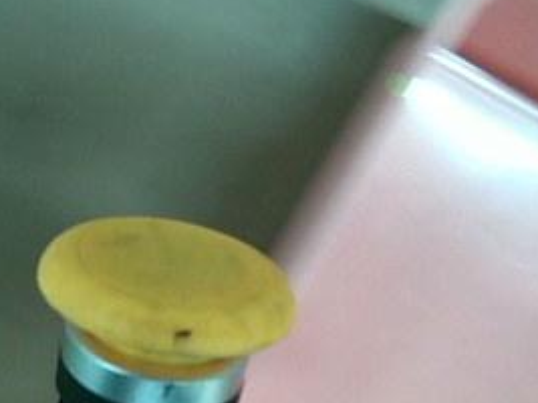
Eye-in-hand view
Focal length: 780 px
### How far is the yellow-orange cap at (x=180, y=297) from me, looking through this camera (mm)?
Roughly 125 millimeters.

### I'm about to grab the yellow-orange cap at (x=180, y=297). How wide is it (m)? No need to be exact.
I'd put it at 0.04 meters.

